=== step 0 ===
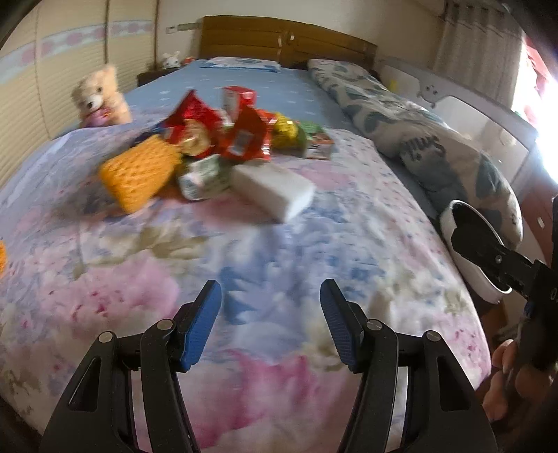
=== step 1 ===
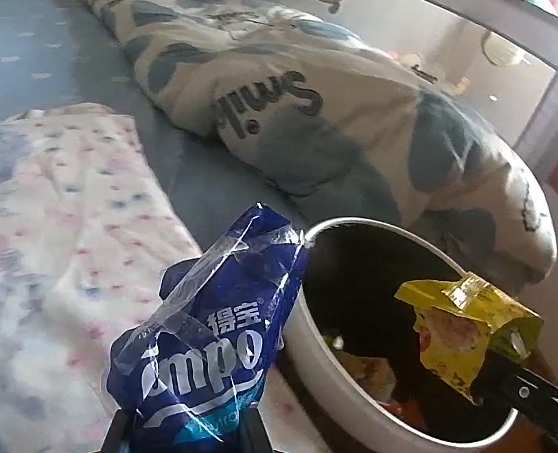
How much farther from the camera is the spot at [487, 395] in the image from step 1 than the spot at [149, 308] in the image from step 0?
3.1 centimeters
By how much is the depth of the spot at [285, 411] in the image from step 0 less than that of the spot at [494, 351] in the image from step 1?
6.3 centimeters
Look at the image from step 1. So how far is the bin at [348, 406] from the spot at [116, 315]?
~13.5 centimeters
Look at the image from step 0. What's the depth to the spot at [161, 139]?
~19.3 centimeters
